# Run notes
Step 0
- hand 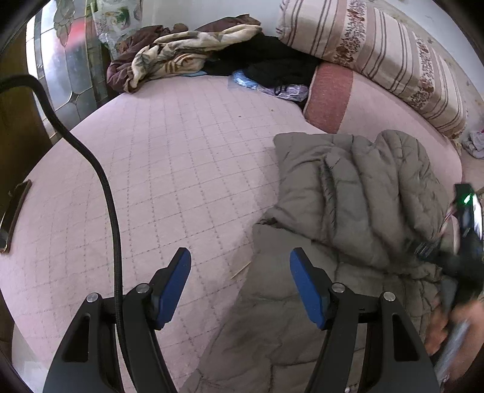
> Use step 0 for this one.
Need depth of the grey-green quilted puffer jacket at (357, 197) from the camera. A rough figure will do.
roughly 19 cm
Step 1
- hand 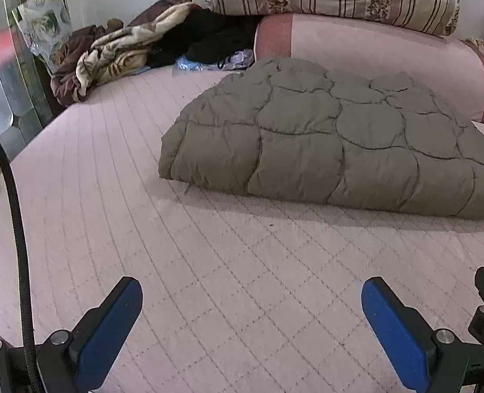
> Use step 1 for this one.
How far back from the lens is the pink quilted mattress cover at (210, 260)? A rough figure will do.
roughly 28 cm
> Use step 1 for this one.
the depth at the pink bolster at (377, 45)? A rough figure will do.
roughly 57 cm
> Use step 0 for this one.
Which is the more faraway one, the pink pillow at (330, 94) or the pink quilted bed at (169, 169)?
the pink pillow
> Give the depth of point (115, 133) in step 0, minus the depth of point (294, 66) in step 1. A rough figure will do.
-14 cm
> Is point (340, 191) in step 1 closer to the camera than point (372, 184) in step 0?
no
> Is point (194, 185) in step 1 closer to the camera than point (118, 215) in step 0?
no
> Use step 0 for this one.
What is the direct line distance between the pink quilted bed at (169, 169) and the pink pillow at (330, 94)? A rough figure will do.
roughly 46 cm
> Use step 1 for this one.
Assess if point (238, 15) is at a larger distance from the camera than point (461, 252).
yes
